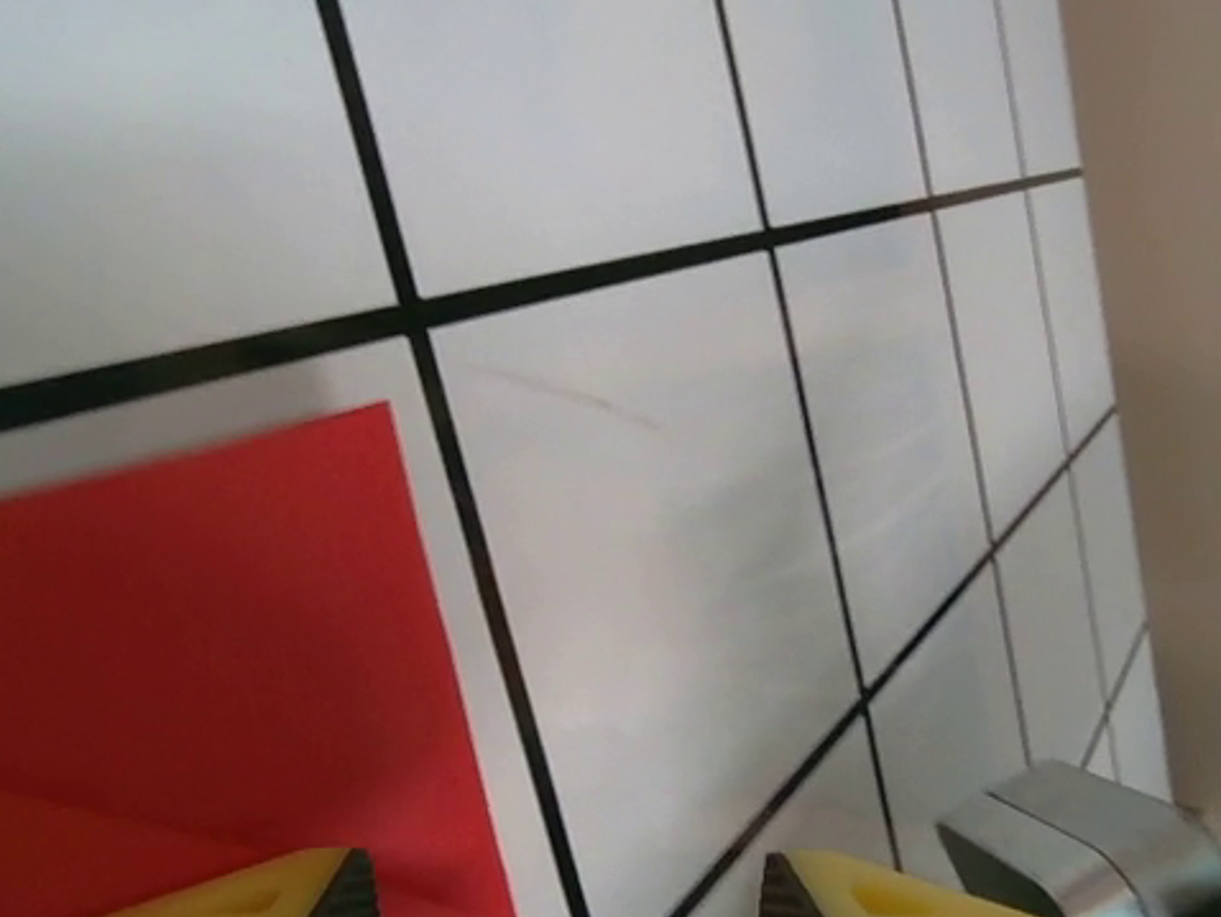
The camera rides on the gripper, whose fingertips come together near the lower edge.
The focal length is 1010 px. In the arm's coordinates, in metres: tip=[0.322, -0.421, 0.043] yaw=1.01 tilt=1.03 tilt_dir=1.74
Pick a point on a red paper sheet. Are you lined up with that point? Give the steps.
Red paper sheet: at (44, 711)
Spot straight below the gripper: (349, 856)
Gap right in the picture ≈ -0.036 m
Gap up in the picture ≈ 0.016 m
Picture right, in the arm's axes = (cos(yaw), sin(yaw)) = (cos(1.01), sin(1.01)) = (0.532, 0.847)
Picture up, in the arm's axes = (-sin(yaw), cos(yaw)) = (-0.847, 0.532)
Move = gap right × picture right + gap up × picture up = -0.036 × (0.532, 0.847) + 0.016 × (-0.847, 0.532) = (-0.033, -0.022) m
New position = tip + move = (0.322, -0.421) + (-0.033, -0.022) = (0.289, -0.443) m
Distance to move = √((-0.033)² + (-0.022)²) = 0.040 m
Lined up (within 0.02 m)? 0.040 ≥ 0.02, so no
